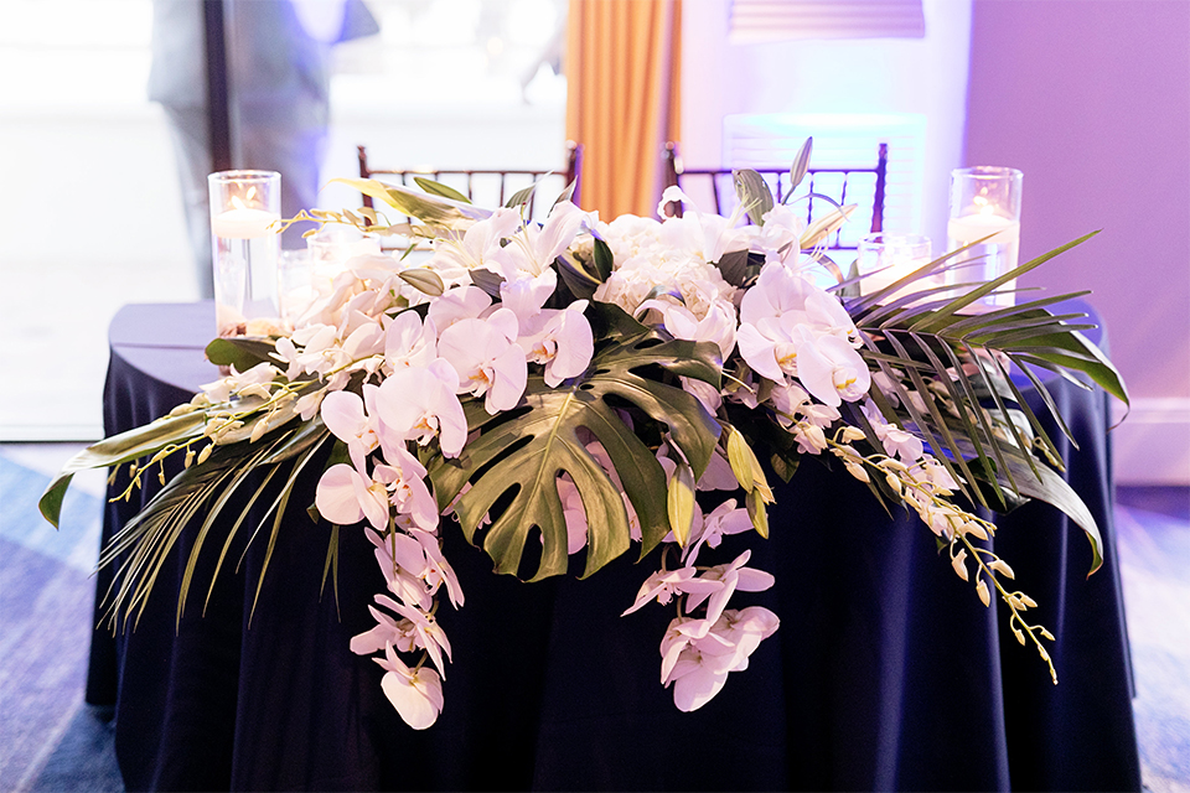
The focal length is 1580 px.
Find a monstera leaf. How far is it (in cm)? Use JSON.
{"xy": [562, 447], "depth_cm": 177.6}
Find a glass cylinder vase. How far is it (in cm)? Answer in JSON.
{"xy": [246, 250], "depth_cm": 266.7}
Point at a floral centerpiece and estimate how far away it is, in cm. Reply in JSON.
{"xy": [606, 411], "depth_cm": 182.1}
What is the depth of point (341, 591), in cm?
220.5
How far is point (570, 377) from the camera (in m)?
1.825
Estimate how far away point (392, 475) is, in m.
1.744
